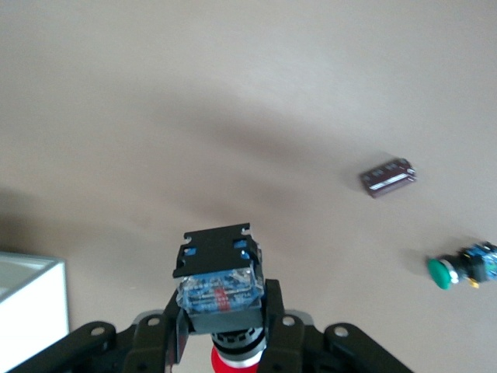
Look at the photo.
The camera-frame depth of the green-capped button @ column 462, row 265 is 36.3 centimetres.
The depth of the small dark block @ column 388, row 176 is 33.9 centimetres.
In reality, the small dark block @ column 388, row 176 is 3.3 centimetres wide.
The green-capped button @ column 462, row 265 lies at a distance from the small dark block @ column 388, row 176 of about 15.0 centimetres.
